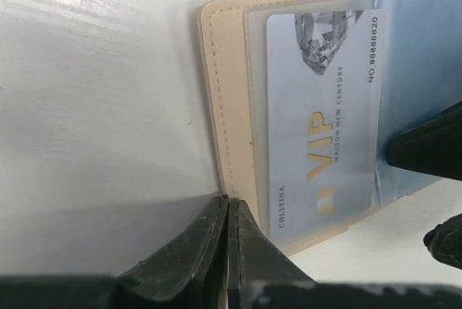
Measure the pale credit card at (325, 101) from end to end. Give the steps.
Actual size ≈ 9.0 cm
Edge pixels: (325, 13), (327, 227)
Size in pixels = √((327 - 325)² + (227 - 13)²) = 214 px
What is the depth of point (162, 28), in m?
0.13
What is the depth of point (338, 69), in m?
0.16
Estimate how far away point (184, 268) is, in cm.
8.3
